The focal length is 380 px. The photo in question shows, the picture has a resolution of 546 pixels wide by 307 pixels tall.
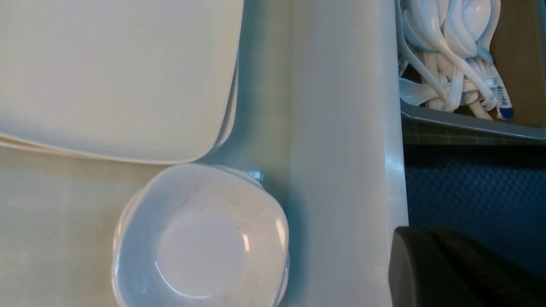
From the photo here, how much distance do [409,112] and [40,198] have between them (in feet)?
1.08

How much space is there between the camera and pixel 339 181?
323 mm

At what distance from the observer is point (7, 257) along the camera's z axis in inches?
11.82

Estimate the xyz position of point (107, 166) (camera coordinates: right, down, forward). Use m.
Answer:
(-0.147, 0.007, 0.340)

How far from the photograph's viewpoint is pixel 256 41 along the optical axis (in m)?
0.42

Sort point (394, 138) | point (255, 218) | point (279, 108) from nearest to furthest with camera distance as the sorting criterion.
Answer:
point (394, 138) → point (255, 218) → point (279, 108)

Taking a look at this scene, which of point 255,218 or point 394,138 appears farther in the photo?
point 255,218

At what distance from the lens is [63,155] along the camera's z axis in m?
0.33

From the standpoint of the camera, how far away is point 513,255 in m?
0.47

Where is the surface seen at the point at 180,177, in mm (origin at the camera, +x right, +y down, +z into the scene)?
(-75, 15, 306)

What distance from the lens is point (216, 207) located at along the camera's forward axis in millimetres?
330

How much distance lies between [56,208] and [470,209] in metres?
0.44

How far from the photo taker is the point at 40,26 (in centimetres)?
32.5

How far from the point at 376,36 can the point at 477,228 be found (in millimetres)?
295

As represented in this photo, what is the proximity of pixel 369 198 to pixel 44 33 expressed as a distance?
301mm

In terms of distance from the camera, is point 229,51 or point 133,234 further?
point 229,51

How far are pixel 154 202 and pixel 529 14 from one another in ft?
1.55

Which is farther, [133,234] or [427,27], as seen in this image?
[427,27]

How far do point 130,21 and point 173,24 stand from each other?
0.04 m

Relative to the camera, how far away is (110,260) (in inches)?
12.73

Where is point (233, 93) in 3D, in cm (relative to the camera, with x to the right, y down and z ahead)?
(-4.0, -6.3, 36.9)

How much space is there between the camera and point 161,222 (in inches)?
12.03

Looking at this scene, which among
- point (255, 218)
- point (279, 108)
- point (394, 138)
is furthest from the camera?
point (279, 108)
